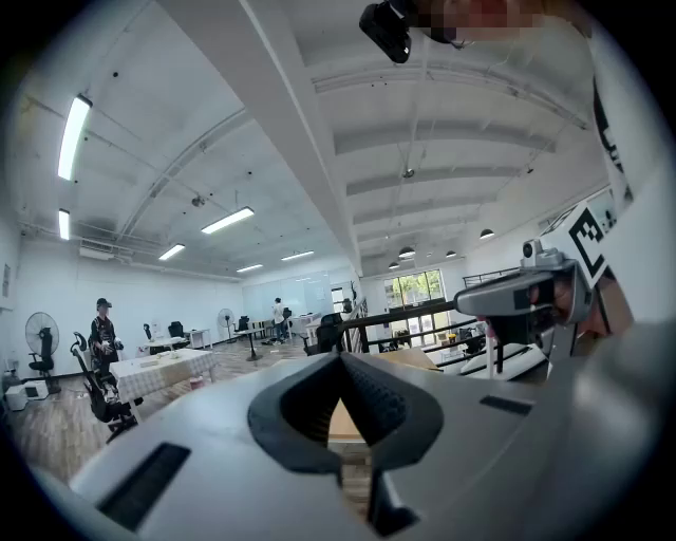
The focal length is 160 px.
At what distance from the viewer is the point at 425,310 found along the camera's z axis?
1.46m

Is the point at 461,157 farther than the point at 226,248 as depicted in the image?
No

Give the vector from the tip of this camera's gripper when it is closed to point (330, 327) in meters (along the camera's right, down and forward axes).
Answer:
(-0.115, 0.741, 2.119)

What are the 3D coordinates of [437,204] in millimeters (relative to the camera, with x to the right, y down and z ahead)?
(3603, -2436, 4928)

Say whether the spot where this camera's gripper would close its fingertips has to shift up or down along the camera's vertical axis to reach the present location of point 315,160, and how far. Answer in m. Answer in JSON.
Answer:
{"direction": "up", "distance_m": 0.854}

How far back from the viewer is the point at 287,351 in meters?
4.33

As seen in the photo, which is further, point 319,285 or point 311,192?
point 319,285

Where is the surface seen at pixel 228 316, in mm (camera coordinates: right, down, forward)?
(-4818, 1970, 6141)

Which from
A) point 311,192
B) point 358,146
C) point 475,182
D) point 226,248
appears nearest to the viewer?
point 311,192

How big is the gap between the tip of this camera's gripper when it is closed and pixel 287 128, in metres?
1.09

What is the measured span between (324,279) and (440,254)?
209.52 inches

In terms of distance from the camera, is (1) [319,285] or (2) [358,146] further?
(1) [319,285]

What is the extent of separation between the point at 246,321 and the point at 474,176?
10039mm

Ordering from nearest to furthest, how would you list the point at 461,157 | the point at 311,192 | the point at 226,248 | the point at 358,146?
the point at 311,192
the point at 358,146
the point at 461,157
the point at 226,248

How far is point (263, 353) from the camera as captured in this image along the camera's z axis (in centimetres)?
426.9

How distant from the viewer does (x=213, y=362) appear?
1729 millimetres

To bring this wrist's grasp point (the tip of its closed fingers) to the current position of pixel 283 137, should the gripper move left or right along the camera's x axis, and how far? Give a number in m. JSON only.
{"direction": "left", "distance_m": 0.328}

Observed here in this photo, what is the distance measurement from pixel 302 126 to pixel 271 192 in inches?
128.40

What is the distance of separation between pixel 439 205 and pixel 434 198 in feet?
1.28

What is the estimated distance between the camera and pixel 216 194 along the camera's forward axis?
2887mm

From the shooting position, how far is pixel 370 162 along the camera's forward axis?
10.128 ft

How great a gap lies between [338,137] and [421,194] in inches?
136.77

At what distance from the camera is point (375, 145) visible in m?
2.38

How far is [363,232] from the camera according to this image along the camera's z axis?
6.38 meters

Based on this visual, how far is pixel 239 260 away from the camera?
685.9 cm

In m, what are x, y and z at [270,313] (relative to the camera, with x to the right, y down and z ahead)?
(-2.930, 1.819, 6.612)

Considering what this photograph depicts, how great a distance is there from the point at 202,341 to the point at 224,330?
45.78 inches
